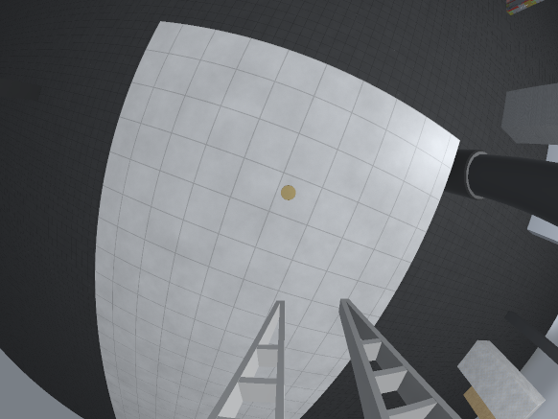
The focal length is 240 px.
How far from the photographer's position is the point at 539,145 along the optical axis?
1.066 metres

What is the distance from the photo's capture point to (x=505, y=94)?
3.284ft

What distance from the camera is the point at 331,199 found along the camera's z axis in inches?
13.33

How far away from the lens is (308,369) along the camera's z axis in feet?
1.350

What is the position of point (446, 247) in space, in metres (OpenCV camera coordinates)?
(1.028, 0.236, 1.222)

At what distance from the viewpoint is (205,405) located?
445mm

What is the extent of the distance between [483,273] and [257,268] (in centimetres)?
183.0

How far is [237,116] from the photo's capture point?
0.313 meters

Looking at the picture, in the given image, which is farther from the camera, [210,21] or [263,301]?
[210,21]

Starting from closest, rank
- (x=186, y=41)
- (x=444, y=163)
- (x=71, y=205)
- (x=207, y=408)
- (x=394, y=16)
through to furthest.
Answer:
(x=186, y=41) < (x=444, y=163) < (x=207, y=408) < (x=394, y=16) < (x=71, y=205)

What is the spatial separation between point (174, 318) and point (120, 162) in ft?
0.943

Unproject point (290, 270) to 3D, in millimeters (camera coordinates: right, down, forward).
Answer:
(18, 94, 361)

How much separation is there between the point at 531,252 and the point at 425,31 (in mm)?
2018

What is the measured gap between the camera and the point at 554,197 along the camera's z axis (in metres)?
0.131

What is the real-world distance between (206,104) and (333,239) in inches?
10.62

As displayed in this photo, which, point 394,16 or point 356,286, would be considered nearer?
point 356,286

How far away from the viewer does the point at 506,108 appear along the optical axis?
99.7 centimetres
